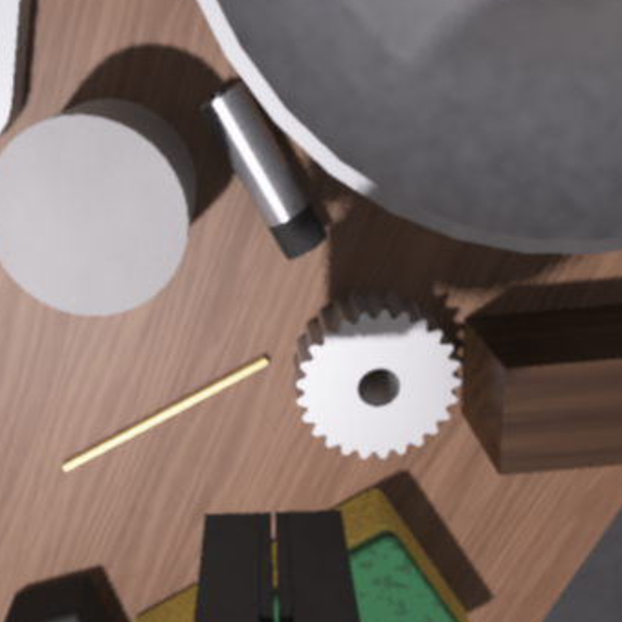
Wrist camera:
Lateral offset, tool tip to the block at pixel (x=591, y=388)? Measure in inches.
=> right: 3.6 inches
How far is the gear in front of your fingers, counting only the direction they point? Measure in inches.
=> 3.7 inches
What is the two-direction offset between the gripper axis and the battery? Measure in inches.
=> left: 0.1 inches and up: 2.3 inches
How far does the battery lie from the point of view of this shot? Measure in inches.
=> 8.2 inches
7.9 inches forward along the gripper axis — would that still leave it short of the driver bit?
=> no
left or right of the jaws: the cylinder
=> left
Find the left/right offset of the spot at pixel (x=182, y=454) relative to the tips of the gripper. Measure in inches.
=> left: 1.2 inches
